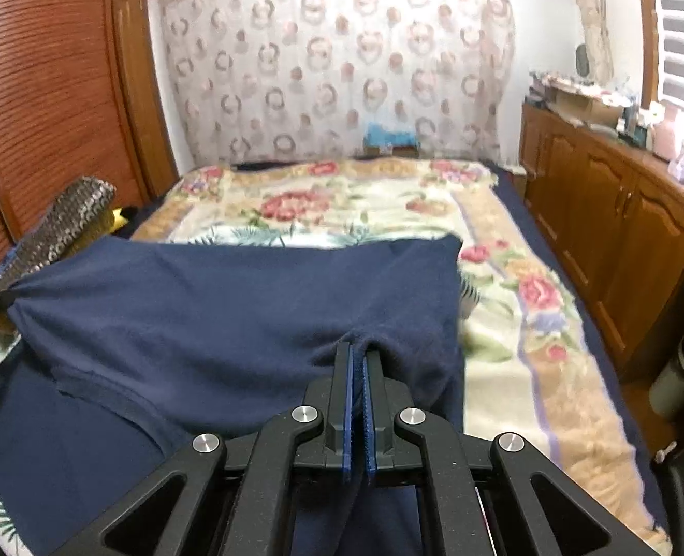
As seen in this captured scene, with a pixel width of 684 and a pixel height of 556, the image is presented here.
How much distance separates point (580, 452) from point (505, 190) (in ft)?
3.262

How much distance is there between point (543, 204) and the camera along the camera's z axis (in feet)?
5.058

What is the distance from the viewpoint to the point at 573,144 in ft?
3.663

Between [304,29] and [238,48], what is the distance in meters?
0.447

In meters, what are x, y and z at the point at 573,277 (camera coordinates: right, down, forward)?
(1.112, 0.007, 1.246)

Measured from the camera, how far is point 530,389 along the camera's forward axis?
0.439 metres

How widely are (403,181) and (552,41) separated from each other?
156.8cm

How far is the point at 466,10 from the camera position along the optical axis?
1.268 m

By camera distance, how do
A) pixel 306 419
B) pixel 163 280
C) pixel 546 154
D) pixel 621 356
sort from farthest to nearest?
pixel 546 154 > pixel 621 356 > pixel 163 280 > pixel 306 419

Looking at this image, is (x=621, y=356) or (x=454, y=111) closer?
(x=621, y=356)

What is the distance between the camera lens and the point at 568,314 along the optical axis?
0.564m

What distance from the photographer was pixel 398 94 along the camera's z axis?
67.25 inches

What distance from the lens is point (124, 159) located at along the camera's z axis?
109.0cm

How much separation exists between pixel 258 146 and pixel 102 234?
5.817ft

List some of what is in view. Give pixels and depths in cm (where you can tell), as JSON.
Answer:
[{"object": "bed", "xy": [512, 299], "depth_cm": 61.8}, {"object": "navy garment", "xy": [238, 308]}]

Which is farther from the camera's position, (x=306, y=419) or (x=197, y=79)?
(x=197, y=79)

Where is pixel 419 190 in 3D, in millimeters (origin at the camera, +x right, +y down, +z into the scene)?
(279, -316, 1099)

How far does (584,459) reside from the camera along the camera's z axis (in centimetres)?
31.7
